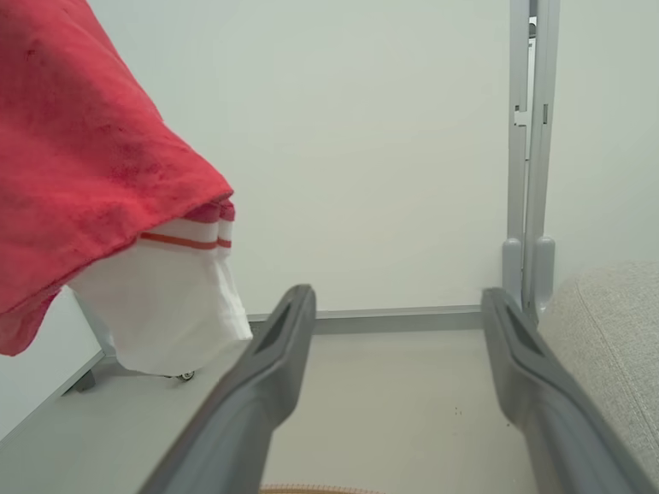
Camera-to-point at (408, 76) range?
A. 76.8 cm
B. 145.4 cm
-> A
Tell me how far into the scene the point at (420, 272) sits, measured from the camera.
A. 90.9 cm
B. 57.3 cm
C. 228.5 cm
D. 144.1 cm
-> A
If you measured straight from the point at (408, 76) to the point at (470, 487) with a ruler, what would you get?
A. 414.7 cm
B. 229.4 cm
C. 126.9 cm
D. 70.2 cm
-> D
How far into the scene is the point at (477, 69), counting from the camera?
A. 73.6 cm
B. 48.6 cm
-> A
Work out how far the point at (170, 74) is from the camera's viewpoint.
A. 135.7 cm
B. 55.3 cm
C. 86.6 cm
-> C
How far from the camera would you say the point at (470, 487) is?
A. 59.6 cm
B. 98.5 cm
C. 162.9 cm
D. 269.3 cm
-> A
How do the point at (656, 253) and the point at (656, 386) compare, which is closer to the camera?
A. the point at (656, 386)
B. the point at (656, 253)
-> A
